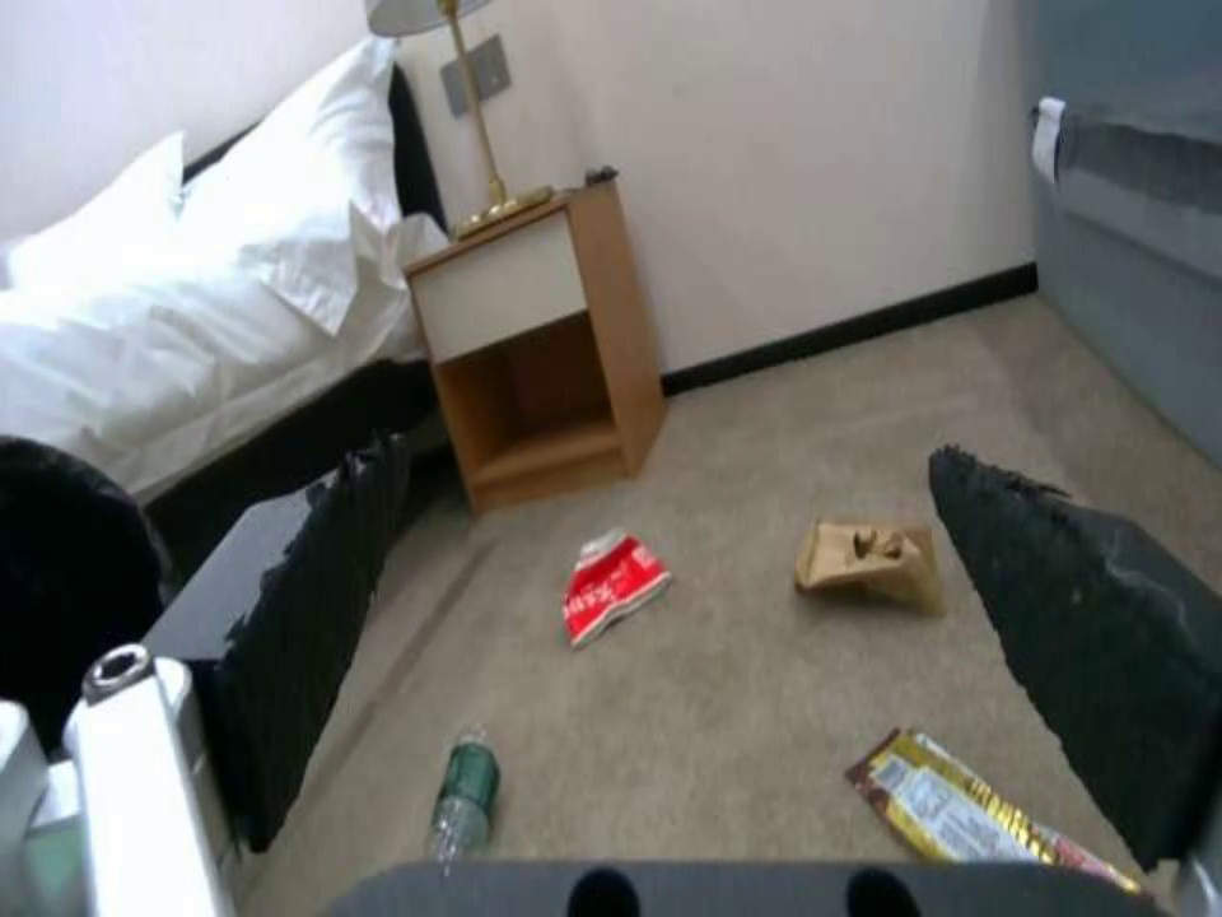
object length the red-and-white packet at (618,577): 145 millimeters
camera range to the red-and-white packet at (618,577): 914 millimeters
